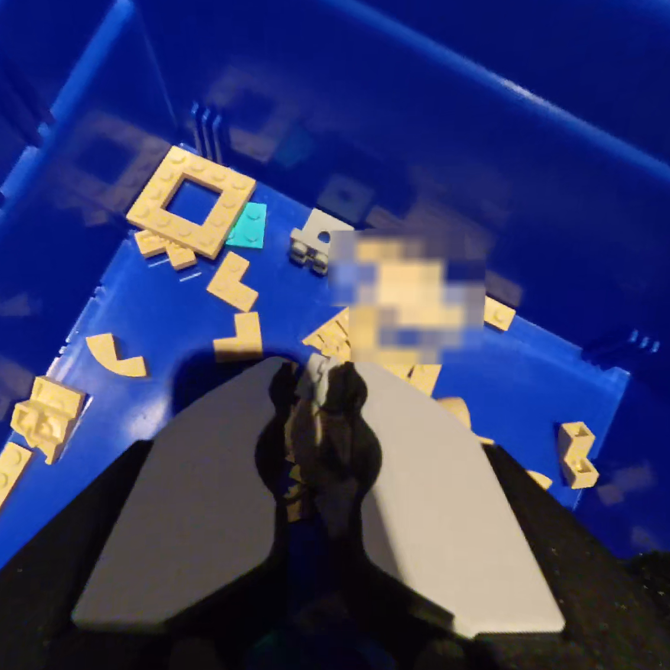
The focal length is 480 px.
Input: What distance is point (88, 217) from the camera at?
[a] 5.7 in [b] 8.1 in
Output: a
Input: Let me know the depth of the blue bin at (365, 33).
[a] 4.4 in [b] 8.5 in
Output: a
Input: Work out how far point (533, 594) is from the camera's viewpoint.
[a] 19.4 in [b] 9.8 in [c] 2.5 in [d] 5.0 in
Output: c
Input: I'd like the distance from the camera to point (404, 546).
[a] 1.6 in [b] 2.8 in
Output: b
